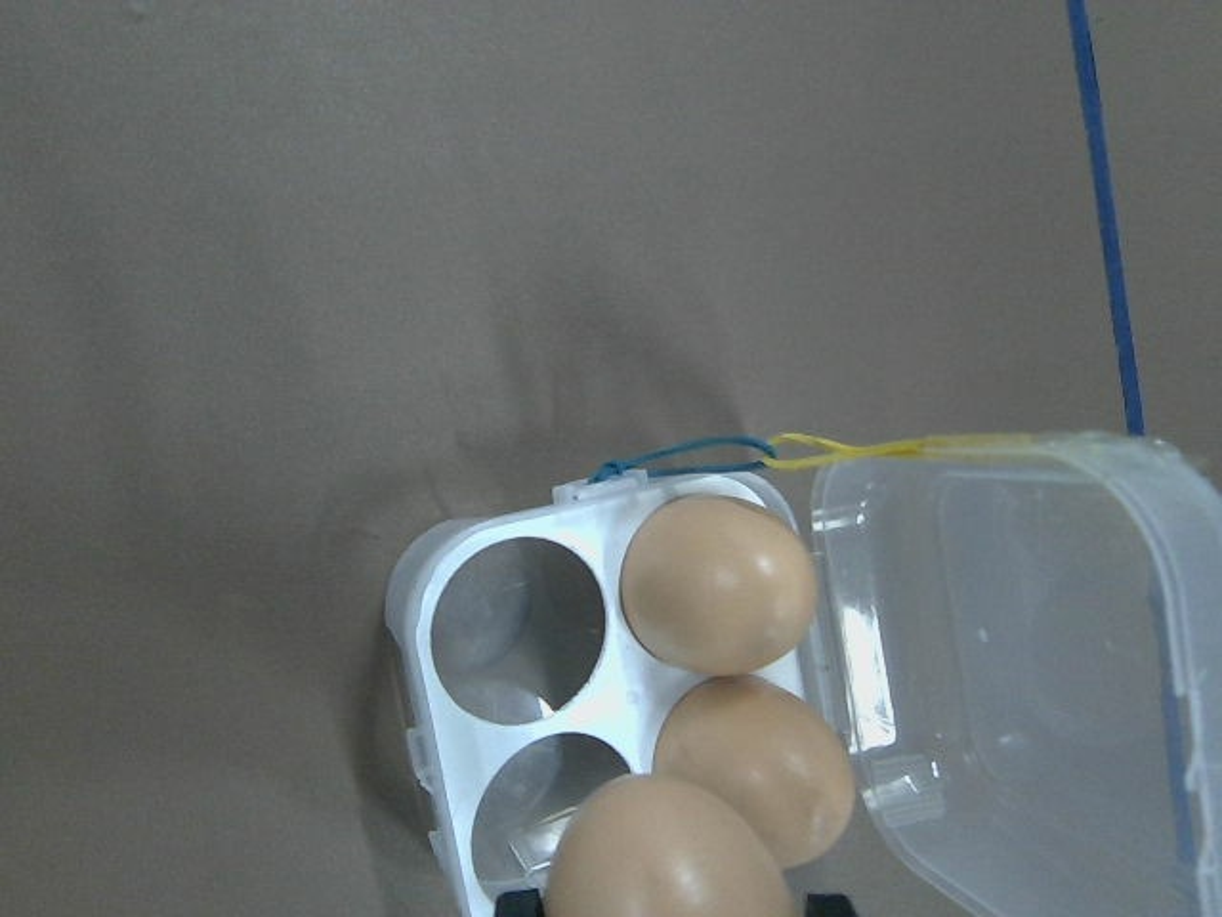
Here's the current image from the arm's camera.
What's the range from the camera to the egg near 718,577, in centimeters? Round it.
20 cm
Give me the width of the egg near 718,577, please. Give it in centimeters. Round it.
5 cm
